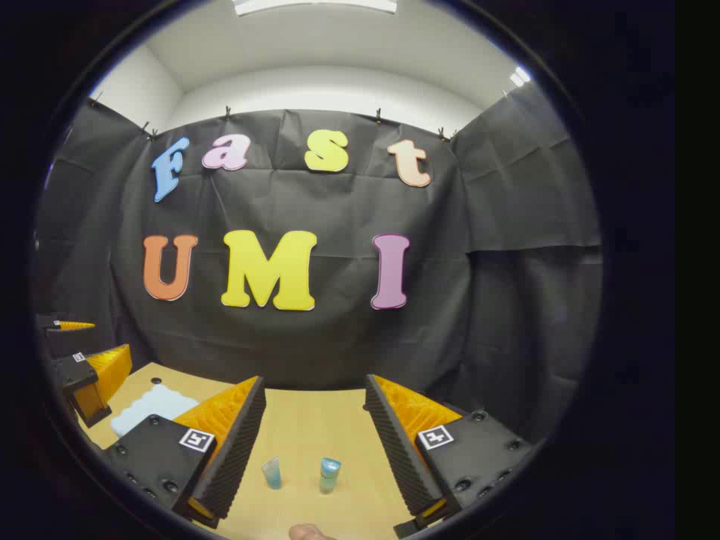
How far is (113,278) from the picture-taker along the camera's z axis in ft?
2.249

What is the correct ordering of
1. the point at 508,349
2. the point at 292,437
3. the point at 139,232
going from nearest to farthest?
1. the point at 292,437
2. the point at 139,232
3. the point at 508,349

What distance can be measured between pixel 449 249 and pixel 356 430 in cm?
90.9

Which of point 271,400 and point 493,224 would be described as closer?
point 271,400

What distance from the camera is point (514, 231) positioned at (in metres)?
0.909

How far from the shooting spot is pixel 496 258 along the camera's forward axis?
102.1 centimetres

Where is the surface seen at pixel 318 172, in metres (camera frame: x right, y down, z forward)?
(-0.147, -0.445, 0.911)

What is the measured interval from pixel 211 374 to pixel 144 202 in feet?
2.988

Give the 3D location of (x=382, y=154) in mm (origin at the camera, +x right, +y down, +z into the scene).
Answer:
(127, -585, 1002)

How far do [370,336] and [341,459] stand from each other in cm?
54.2

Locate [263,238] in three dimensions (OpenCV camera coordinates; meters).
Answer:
(-0.341, -0.135, 0.837)

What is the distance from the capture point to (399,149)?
103.4 cm

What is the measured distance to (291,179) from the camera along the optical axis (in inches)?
34.35

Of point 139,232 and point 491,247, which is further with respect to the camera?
point 491,247

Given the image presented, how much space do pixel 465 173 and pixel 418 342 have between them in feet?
3.185

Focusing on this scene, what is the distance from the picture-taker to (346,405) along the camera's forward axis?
79.0 centimetres

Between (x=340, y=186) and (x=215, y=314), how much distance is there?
0.742m

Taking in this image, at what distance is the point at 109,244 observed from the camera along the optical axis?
0.657m

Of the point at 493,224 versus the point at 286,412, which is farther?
the point at 493,224

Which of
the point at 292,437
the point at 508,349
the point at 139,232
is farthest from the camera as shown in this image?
the point at 508,349

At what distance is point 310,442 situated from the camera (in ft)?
1.763

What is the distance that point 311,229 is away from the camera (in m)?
0.882

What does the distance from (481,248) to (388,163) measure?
598mm
